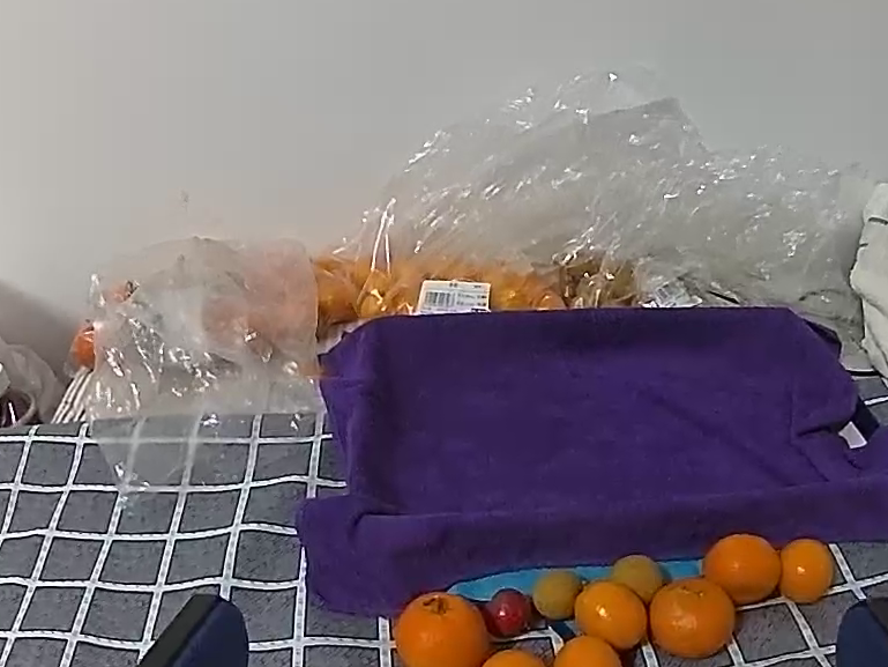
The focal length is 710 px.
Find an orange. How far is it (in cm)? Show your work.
Location: (442, 637)
Opposite edges: (395, 646), (489, 633)
Apparent span = sqrt((489 - 395)^2 + (646 - 633)^2) = 95 px
Actual span ≈ 4.2 cm
Distance from the camera = focal length * actual span / apparent span = 710 * 4.2 / 95 = 31.4 cm
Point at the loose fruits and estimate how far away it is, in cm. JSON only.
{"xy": [614, 619], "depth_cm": 32.0}
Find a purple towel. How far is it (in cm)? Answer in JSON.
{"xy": [614, 430], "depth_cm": 46.2}
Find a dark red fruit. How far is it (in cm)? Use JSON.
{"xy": [508, 612], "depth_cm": 32.9}
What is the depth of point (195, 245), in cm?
48.7
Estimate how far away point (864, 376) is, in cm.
53.7
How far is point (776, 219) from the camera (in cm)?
61.3
